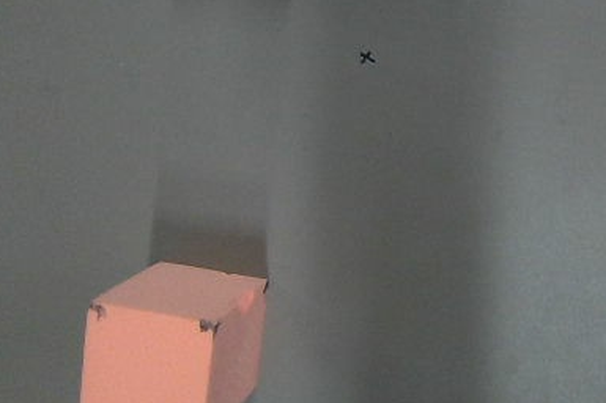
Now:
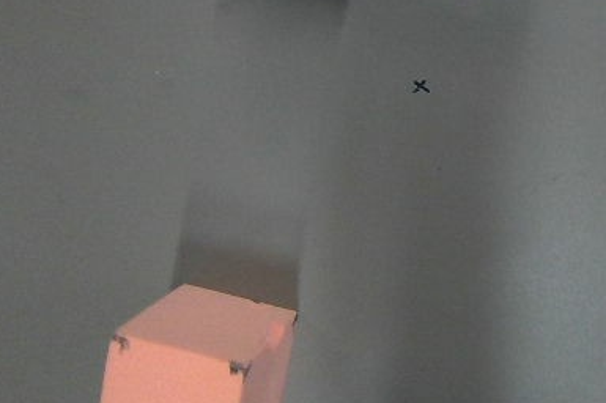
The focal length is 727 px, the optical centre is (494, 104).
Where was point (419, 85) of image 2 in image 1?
[365, 57]
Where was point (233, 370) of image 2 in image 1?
[203, 328]
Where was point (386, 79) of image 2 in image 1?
[334, 53]
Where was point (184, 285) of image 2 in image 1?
[160, 262]
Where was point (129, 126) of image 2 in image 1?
[98, 116]
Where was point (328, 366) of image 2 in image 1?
[300, 328]
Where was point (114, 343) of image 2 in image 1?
[91, 312]
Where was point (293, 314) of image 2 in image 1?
[263, 281]
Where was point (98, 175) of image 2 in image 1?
[72, 165]
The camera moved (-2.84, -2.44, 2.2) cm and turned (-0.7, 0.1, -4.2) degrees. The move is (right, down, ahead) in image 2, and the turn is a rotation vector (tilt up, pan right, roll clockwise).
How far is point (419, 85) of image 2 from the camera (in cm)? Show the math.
In image 1: (365, 57)
Lens distortion: small
Without the rotation = (365, 57) rotated by (0.7, -0.1, 4.2) degrees = (368, 39)
Parallax in x = 368 - 419 = -51 px
Pixels from centre = 368 - 494 = -126 px
Depth = (focal length * move right - pixels from centre * move ahead) / parallax = (727 * (-2.84) - (-126) * 2.2) / (-51) = (-2064.68 - (-277.2)) / (-51) = -1787.48 / (-51) = 35.0 cm
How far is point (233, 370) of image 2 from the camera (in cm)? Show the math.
In image 1: (203, 328)
Lens distortion: small
Without the rotation = (203, 328) rotated by (0.7, -0.1, 4.2) degrees = (187, 297)
Parallax in y = 297 - 370 = -73 px
Pixels from centre = 297 - 104 = 193 px
Depth = (focal length * move down - pixels from centre * move ahead) / parallax = (727 * (-2.44) - 193 * 2.2) / (-73) = (-1773.88 - 424.6) / (-73) = -2198.48 / (-73) = 30.1 cm
